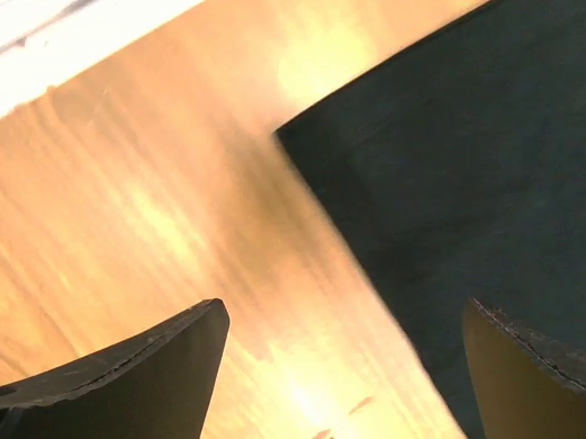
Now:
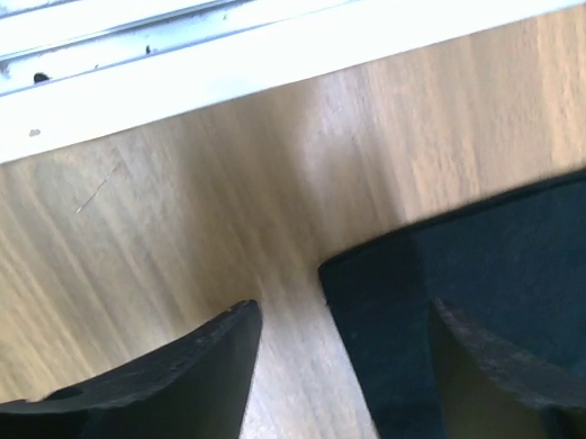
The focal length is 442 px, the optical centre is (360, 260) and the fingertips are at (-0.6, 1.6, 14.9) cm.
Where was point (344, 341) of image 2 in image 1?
[318, 196]
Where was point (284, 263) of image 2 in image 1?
[251, 139]
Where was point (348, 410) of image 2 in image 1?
[338, 262]
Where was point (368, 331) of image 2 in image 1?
[334, 185]
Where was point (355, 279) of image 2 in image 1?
[311, 140]
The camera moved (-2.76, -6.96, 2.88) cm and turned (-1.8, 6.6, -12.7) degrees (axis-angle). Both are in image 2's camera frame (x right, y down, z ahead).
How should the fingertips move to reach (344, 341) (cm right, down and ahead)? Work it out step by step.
Same point in image 1: (318, 196)
Lens distortion: small
With the camera's turn undone = (318, 196) rotated by (1.8, -6.6, 12.7) degrees = (283, 167)
Parallax in y = 167 - 341 = -174 px
Pixels from centre = 167 - 260 = -93 px
Depth = (focal length * move down - pixels from centre * move ahead) / parallax = (442 * (-6.96) - (-93) * 2.88) / (-174) = (-3076.32 - (-267.84)) / (-174) = -2808.48 / (-174) = 16.1 cm
Right of the camera = (x - centre x) * depth / focal length = (344 - 360) * 16.1 / 442 = -0.6 cm
Down from the camera = (y - centre y) * depth / focal length = (341 - 260) * 16.1 / 442 = 3.0 cm
From the fingertips = (right, down, depth) - fingertips = (-0.6, 3.0, 16.1) - (-0.6, 1.6, 14.9) = (0.0, 1.4, 1.2) cm
Between the fingers? maybe
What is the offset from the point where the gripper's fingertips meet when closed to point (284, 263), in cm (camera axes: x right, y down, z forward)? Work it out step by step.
Same point in image 1: (251, 139)
Lens distortion: small
With the camera's turn undone = (251, 139) rotated by (1.8, -6.6, 12.7) degrees = (227, 92)
Parallax in y = 92 - 263 = -171 px
Pixels from centre = 92 - 260 = -168 px
Depth = (focal length * move down - pixels from centre * move ahead) / parallax = (442 * (-6.96) - (-168) * 2.88) / (-171) = (-3076.32 - (-483.84)) / (-171) = -2592.48 / (-171) = 15.2 cm
Right of the camera = (x - centre x) * depth / focal length = (284 - 360) * 15.2 / 442 = -2.6 cm
Down from the camera = (y - centre y) * depth / focal length = (263 - 260) * 15.2 / 442 = 0.1 cm
From the fingertips = (right, down, depth) - fingertips = (-2.6, 0.1, 15.2) - (-0.6, 1.6, 14.9) = (-2.0, -1.5, 0.3) cm
Between the fingers? maybe
